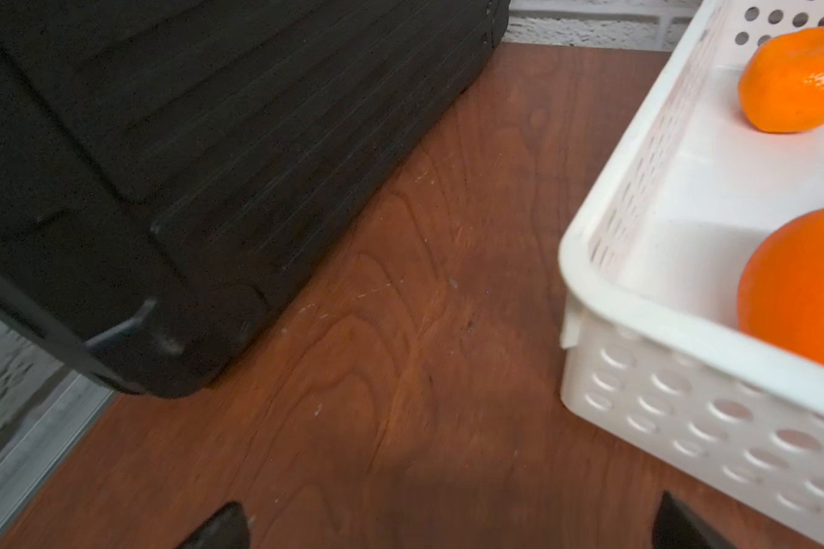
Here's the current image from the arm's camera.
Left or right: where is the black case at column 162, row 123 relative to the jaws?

left

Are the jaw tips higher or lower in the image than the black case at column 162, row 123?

Lower

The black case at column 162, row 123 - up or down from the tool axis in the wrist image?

up

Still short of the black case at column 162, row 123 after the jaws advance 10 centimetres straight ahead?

Nope

